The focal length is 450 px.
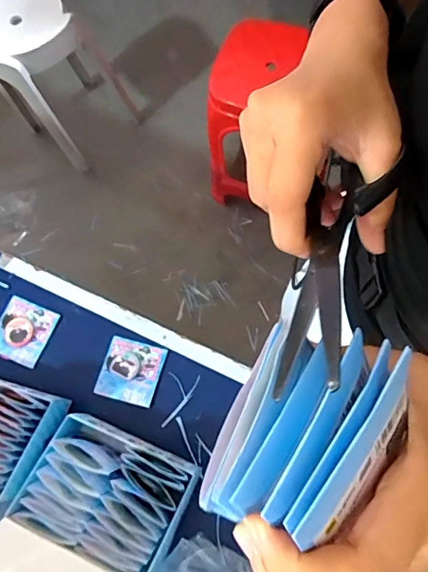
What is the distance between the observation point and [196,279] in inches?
53.01

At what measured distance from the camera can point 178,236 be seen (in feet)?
4.573

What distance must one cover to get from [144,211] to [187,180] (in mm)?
167

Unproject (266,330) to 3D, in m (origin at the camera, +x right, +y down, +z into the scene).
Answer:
(0.150, 0.116, 1.231)

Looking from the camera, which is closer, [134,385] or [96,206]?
[134,385]

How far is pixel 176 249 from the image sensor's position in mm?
1387

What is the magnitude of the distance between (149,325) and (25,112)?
1.233 m

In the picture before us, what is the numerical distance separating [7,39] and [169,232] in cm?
63.5

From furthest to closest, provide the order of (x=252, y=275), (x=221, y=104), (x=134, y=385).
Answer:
(x=252, y=275) → (x=221, y=104) → (x=134, y=385)

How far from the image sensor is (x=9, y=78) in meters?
1.229

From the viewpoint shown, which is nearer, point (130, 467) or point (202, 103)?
point (130, 467)

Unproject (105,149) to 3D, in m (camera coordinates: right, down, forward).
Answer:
(-0.345, -0.457, 1.509)

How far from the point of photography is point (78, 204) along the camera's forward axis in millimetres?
1473

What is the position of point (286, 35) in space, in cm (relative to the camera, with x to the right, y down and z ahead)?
(16.5, -56.6, 95.7)

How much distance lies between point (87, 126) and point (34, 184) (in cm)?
25.9

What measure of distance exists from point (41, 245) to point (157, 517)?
113.9 cm

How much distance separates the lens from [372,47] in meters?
0.219

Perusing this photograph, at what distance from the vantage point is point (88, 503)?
1.514 ft

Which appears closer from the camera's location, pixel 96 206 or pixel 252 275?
pixel 252 275

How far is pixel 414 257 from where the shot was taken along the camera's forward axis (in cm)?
29.8

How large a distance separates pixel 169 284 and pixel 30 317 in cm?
78.3

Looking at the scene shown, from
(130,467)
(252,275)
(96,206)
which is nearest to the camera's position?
(130,467)

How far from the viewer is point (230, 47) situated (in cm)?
98.5
